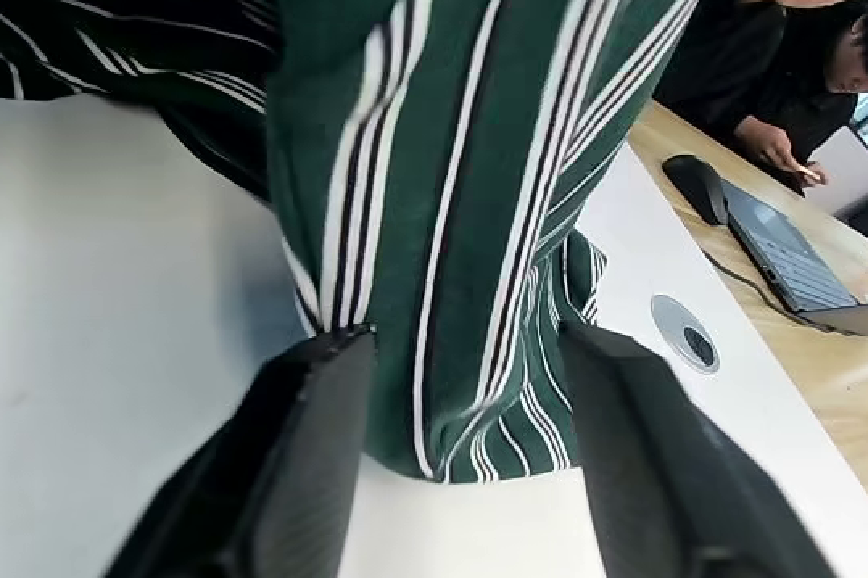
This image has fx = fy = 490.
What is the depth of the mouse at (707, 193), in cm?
53.3
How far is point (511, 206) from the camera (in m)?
0.104
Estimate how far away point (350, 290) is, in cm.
10.3
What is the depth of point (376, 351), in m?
0.112
